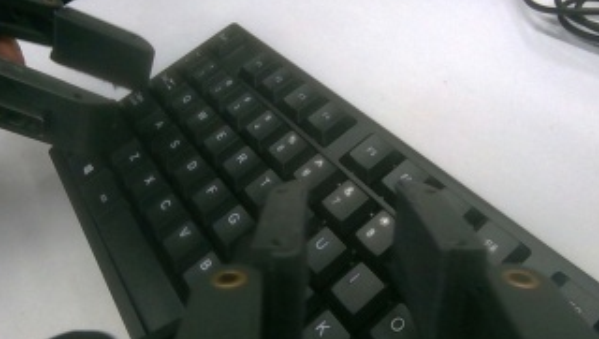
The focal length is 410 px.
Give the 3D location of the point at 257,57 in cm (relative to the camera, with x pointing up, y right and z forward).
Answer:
(5.8, -2.2, 21.6)

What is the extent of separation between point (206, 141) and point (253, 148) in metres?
0.022

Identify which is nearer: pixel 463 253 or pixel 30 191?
pixel 463 253

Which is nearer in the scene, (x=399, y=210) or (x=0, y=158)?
(x=399, y=210)

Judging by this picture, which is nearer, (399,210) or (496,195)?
(399,210)

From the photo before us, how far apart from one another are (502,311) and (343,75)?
180 mm

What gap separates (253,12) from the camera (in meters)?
0.282

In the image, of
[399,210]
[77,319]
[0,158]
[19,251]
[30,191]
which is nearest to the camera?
[399,210]

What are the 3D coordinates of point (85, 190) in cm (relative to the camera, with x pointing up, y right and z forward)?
(-1.0, -10.1, 19.4)

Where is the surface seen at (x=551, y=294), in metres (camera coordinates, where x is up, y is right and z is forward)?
(-0.020, 0.041, 0.063)

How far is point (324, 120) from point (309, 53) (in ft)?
0.267

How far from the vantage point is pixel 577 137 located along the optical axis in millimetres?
168

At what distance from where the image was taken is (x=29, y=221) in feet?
0.704

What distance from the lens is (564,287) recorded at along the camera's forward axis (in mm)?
114

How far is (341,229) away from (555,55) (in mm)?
146

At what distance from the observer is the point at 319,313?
13.0 cm

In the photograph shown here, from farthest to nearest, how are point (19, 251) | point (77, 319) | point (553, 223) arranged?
point (19, 251), point (77, 319), point (553, 223)

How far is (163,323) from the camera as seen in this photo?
137mm

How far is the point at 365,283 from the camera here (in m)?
0.131

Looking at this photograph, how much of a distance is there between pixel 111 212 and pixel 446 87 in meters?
0.169

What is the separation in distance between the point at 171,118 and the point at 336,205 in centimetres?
10.7

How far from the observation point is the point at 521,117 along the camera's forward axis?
0.182 meters

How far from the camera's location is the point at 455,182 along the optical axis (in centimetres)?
14.6
